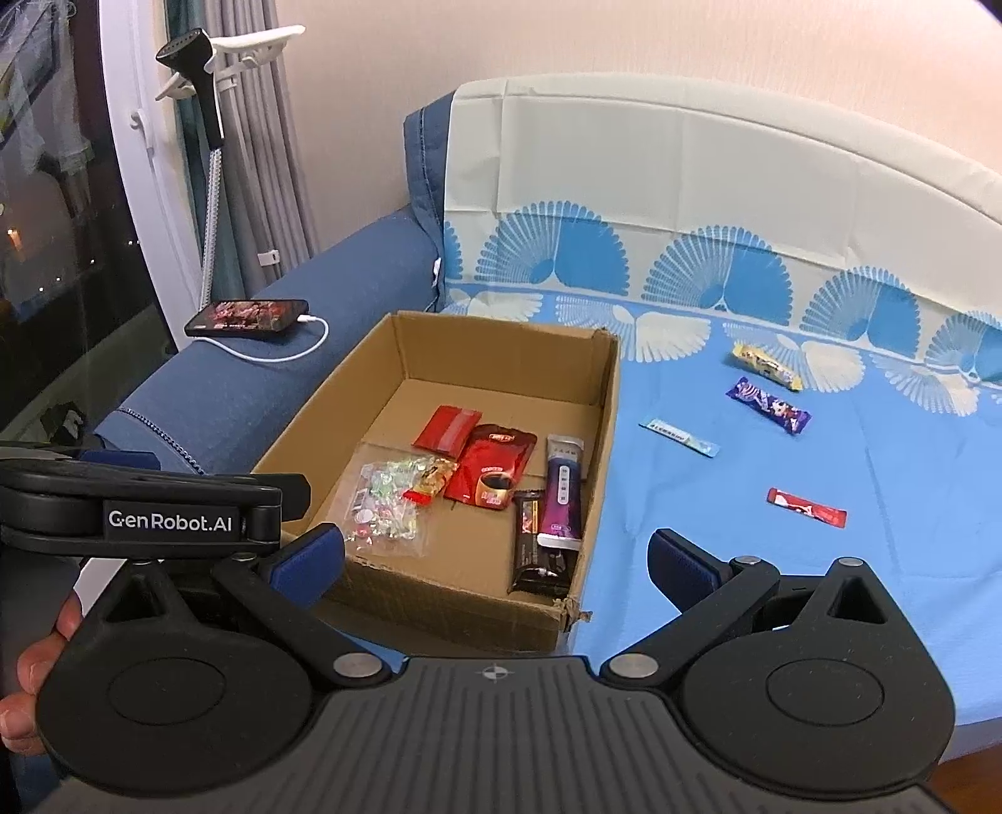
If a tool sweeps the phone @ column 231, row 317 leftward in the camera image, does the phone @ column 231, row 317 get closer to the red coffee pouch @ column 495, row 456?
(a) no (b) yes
(a)
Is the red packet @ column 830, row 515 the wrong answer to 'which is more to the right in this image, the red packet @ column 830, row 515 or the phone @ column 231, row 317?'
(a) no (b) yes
(a)
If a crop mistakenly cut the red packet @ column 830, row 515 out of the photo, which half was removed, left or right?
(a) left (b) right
(b)
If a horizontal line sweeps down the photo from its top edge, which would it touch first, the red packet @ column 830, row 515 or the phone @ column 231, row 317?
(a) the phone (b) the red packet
(a)
